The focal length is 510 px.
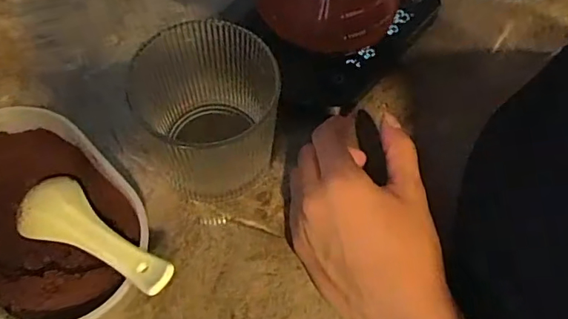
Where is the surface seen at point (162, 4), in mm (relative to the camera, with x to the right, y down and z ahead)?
(-99, -126, 414)

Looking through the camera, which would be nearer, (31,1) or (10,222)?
(10,222)

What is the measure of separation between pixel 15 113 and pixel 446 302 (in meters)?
0.283

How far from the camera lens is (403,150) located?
31.8 centimetres

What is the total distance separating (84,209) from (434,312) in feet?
0.679

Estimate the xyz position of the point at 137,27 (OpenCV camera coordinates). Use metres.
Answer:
(-0.116, -0.105, 0.403)

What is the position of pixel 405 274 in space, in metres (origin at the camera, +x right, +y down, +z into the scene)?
(0.068, 0.064, 0.283)

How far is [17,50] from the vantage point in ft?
1.274

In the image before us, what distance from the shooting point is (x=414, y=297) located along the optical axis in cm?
27.9

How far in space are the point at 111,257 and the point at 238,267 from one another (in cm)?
8.3

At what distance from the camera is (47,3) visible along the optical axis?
16.16 inches

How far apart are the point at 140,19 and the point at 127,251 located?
0.684 ft

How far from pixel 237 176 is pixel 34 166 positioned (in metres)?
0.134

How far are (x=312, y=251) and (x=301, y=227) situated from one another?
16 mm

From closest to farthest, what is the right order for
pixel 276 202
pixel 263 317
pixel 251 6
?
1. pixel 263 317
2. pixel 276 202
3. pixel 251 6

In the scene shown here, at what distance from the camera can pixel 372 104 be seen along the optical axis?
38.4 centimetres

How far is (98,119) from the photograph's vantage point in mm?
369

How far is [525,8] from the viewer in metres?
0.430

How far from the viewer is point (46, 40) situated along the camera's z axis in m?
0.395

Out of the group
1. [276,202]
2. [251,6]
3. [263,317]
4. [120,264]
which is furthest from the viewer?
[251,6]

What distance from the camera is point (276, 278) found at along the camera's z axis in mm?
324

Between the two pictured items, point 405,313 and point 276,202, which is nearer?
point 405,313

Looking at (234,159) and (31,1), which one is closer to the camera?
(234,159)
